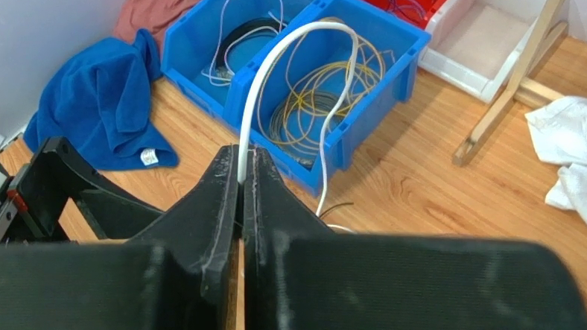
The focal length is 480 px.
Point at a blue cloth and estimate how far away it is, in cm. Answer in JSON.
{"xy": [95, 95], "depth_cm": 75.6}
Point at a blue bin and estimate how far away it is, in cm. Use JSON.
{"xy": [195, 34], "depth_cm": 73.6}
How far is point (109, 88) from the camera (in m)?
0.746
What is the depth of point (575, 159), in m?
0.571
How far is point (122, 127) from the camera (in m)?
0.724
